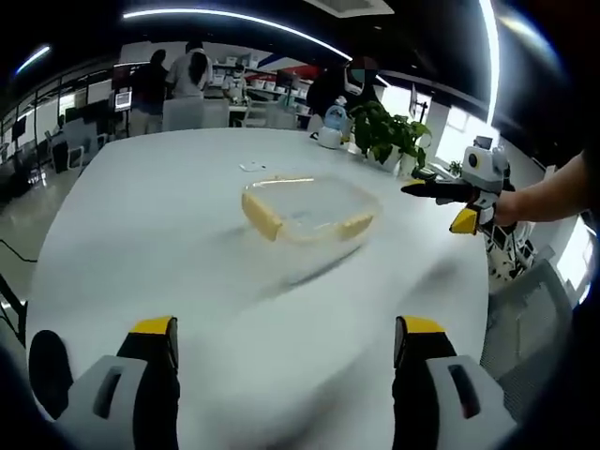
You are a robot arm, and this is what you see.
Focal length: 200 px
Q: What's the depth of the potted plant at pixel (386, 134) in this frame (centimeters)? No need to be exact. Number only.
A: 66
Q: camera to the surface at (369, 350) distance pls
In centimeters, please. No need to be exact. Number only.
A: 16
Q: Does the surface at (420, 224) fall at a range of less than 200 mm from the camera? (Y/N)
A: N
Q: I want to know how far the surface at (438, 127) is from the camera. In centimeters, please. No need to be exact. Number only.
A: 411
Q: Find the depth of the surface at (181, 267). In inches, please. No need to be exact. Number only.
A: 7
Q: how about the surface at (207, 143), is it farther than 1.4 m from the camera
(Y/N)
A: N
